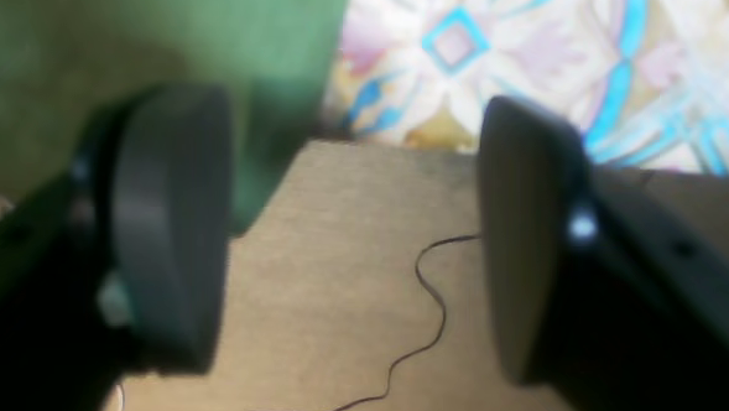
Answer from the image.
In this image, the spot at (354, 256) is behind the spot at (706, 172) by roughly 0.82 metres.
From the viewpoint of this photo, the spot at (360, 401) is 1.11 metres away.
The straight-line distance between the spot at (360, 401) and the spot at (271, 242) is 0.32 metres.
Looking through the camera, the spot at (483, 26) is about 0.16 metres away.
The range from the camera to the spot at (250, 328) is 1.04 metres.
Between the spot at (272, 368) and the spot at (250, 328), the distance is 0.08 metres.
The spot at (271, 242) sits 0.98 metres from the camera.
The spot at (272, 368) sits 1.07 metres from the camera.
